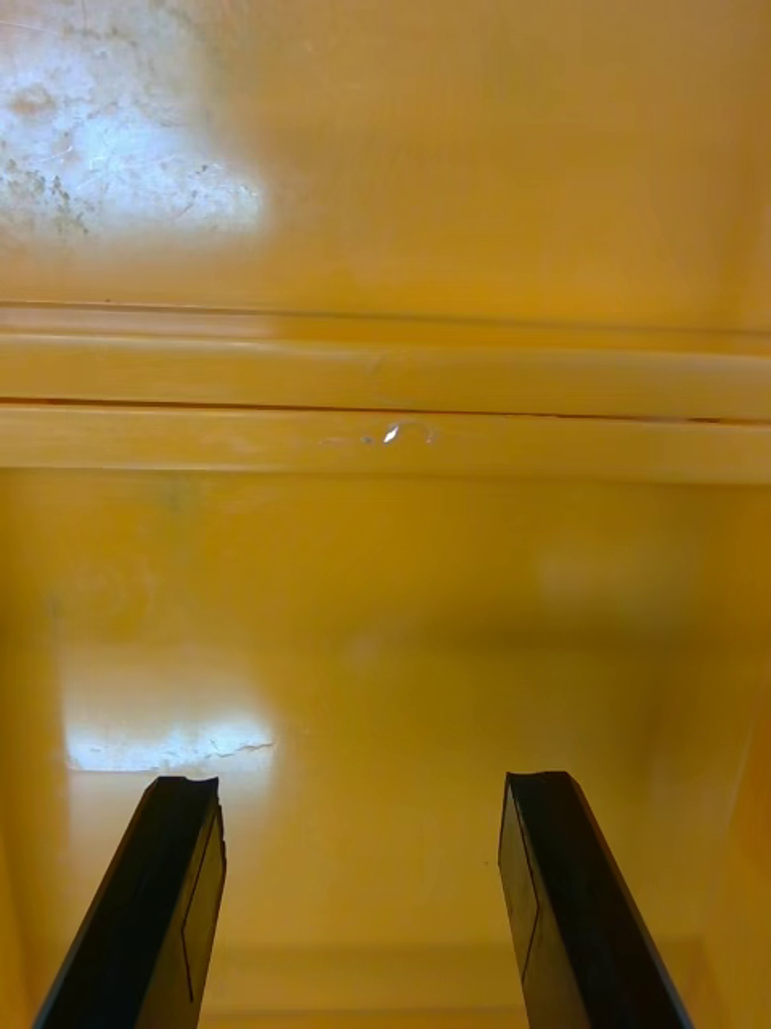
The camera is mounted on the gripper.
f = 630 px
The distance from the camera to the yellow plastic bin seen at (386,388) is 144mm.
